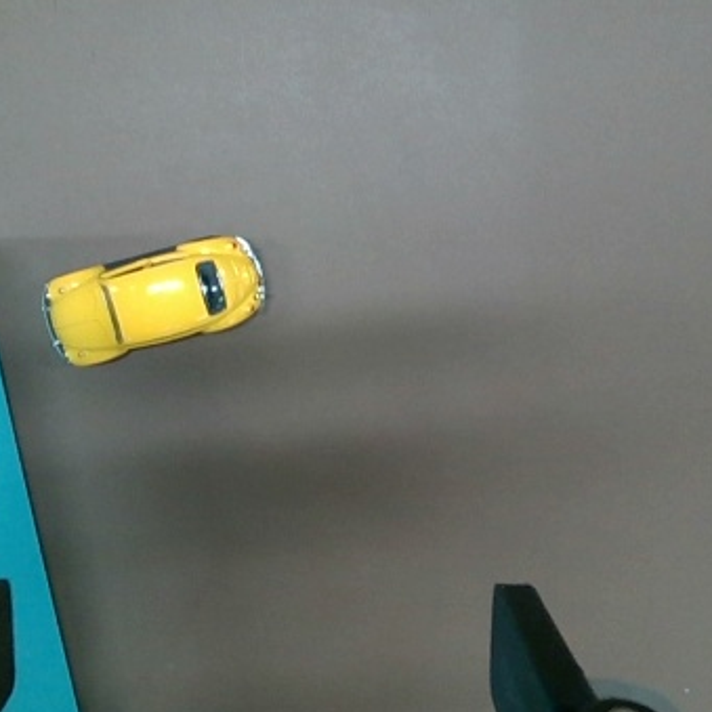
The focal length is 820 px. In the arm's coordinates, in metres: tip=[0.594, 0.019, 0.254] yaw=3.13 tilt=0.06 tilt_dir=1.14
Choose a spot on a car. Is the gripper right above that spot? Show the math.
Car: at (154, 301)
Going straight down, the gripper lands at: (299, 343)
Offset right in the image ~ -0.068 m
Offset up in the image ~ 0.028 m
Image right, in the arm's axes = (cos(yaw), sin(yaw)) = (cos(3.13), sin(3.13)) = (-1.000, 0.012)
Image up, in the arm's axes = (-sin(yaw), cos(yaw)) = (-0.012, -1.000)
Move = offset right * image right + offset up * image up = -0.068 * (-1.000, 0.012) + 0.028 * (-0.012, -1.000) = (0.068, -0.029) m
Goal = tip + move = (0.594, 0.019) + (0.068, -0.029) = (0.662, -0.010) m
Distance to move = sqrt(0.068**2 + (-0.029)**2) = 0.074 m
Lined up (within 0.02 m)? 0.074 >= 0.02, so no
